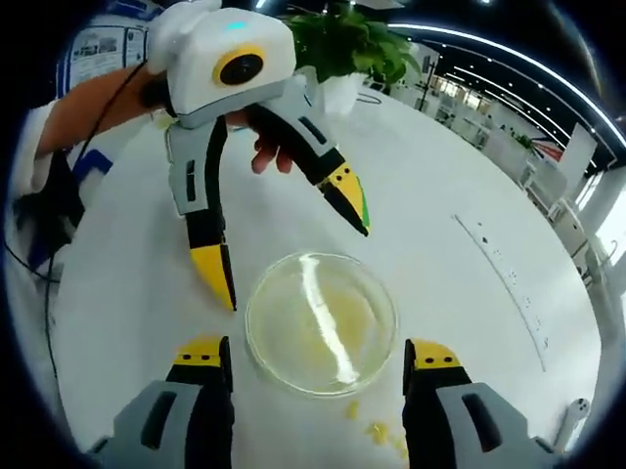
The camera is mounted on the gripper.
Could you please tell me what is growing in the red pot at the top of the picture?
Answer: The pot is white rather than red, and it holds a leafy green plant.
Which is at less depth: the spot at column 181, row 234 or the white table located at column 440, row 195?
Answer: the spot at column 181, row 234
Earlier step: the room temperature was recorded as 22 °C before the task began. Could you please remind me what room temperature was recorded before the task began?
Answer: 22 °C
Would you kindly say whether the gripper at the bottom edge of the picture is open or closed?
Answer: It is open.
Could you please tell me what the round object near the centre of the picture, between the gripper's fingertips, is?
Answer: A clear, shallow round dish
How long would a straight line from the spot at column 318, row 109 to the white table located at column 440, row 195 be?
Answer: 38.0 cm
